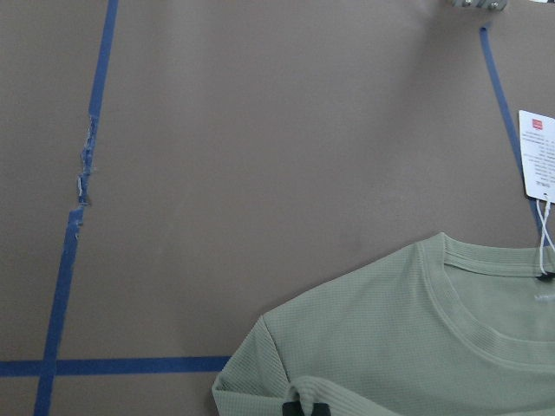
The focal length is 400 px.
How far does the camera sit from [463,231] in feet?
1.147

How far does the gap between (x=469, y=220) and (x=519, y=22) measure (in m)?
0.277

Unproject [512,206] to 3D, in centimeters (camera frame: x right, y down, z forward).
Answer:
(21.4, -0.3, 36.6)

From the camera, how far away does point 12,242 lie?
0.984 ft

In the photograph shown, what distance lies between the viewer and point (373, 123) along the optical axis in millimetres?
383

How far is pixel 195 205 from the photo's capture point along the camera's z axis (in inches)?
12.93

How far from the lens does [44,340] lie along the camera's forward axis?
277 mm

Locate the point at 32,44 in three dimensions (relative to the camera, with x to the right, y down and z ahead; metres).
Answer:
(-0.227, -0.154, 0.371)

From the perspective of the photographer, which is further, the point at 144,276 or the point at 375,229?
the point at 375,229

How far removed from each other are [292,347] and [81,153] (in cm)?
23.1

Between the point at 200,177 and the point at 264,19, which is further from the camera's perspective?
the point at 264,19

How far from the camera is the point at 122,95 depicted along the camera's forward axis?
0.361 m

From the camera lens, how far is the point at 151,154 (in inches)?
13.46

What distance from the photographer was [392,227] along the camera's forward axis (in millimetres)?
343

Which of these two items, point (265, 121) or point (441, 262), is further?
point (265, 121)

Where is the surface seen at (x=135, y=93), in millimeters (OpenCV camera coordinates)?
(-128, -106, 363)

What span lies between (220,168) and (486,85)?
294mm

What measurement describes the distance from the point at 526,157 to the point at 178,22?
1.206ft

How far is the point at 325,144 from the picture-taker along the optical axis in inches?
14.44

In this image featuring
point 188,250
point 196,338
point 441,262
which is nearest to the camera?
point 196,338

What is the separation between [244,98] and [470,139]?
220 mm

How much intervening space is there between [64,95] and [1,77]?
59mm

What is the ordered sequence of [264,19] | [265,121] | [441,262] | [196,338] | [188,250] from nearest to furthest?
[196,338], [188,250], [441,262], [265,121], [264,19]
